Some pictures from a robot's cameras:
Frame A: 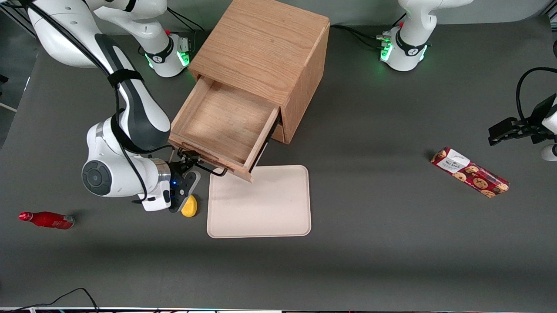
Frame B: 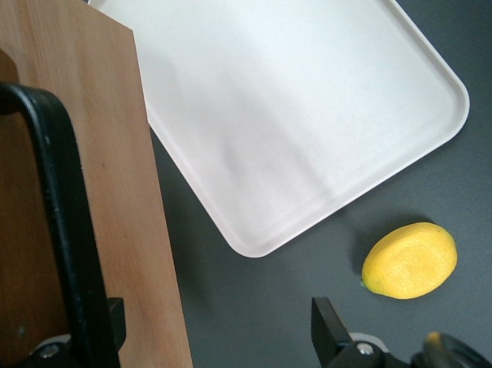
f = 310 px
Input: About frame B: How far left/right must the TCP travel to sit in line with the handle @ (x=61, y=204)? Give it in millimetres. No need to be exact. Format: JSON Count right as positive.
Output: {"right_mm": -45}
